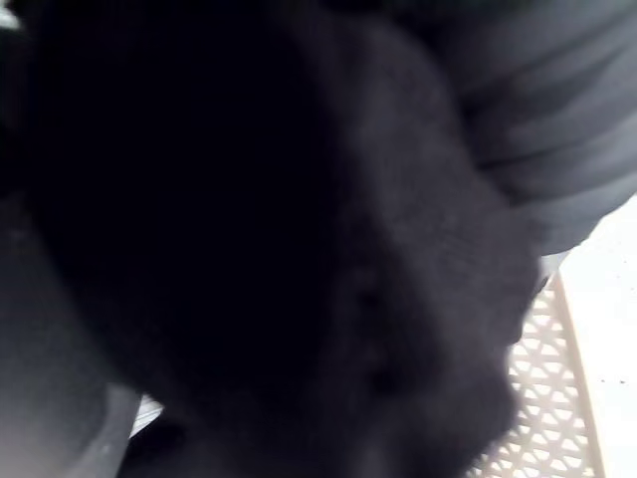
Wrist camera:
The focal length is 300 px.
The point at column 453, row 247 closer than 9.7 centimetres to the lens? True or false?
True.
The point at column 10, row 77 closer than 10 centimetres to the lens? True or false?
True.
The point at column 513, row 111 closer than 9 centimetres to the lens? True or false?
True.
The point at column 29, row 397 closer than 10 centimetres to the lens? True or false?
True.
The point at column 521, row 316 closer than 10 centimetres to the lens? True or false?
True.
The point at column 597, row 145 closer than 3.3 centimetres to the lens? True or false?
False.
